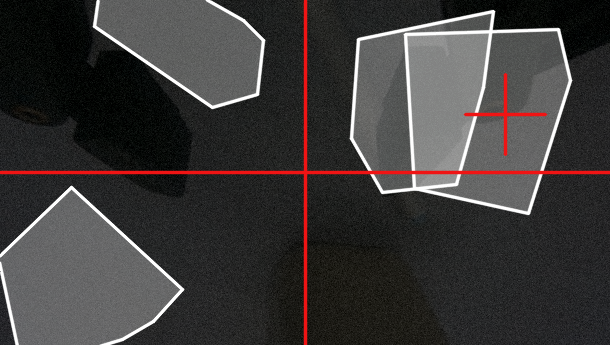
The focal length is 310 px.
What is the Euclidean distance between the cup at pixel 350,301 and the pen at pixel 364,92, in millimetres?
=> 96 mm
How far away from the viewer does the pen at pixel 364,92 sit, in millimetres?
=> 137 mm
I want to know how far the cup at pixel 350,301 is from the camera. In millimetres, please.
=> 147 mm
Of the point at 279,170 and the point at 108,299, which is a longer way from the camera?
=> the point at 108,299
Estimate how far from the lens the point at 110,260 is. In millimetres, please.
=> 179 mm
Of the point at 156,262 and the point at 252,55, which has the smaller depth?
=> the point at 252,55
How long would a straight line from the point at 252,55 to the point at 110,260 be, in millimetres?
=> 144 mm
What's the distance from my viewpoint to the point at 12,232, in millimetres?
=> 162 mm
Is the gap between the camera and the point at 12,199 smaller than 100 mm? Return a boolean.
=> false
